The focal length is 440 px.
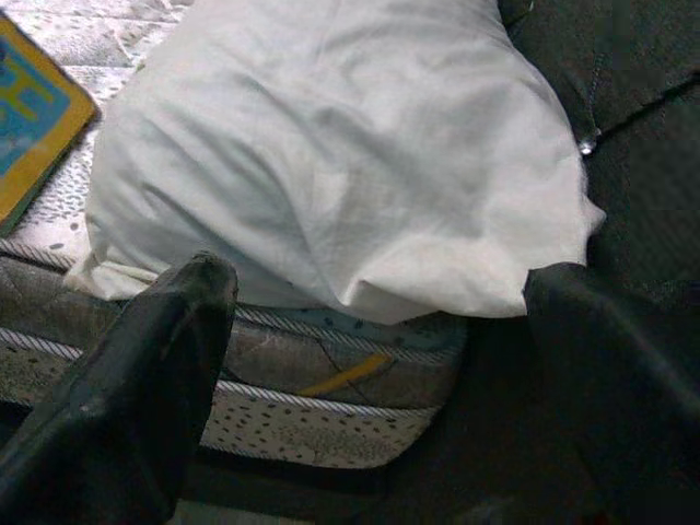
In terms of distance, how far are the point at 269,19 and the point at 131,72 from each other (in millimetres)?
266

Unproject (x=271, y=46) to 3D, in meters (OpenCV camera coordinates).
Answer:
(-0.052, -0.137, 0.290)

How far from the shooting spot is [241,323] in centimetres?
31.9

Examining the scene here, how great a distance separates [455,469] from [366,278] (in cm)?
27.0

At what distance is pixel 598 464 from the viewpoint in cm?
7.6

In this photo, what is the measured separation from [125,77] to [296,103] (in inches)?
12.90

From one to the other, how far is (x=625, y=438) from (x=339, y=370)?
0.28 metres

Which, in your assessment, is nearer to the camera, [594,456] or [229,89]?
[594,456]

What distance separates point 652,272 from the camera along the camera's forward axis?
0.22 meters

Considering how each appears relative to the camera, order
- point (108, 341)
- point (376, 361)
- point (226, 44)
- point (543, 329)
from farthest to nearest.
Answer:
point (376, 361)
point (226, 44)
point (543, 329)
point (108, 341)

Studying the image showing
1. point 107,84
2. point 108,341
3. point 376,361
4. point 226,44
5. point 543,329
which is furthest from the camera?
point 107,84

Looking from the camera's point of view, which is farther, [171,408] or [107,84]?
[107,84]

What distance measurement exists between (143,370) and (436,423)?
0.38 meters

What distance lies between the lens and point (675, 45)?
24.0cm

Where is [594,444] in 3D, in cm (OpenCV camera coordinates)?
(4.2, 3.2, 7.7)

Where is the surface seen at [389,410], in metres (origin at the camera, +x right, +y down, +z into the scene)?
(0.031, 0.125, 0.367)

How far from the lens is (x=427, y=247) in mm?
247

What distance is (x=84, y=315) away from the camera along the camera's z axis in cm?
31.6

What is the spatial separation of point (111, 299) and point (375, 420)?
0.746 feet

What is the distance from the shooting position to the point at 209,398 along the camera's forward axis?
0.276ft

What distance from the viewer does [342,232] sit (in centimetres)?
25.1

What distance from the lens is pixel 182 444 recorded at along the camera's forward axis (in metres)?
0.07

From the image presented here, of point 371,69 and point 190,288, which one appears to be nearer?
point 190,288
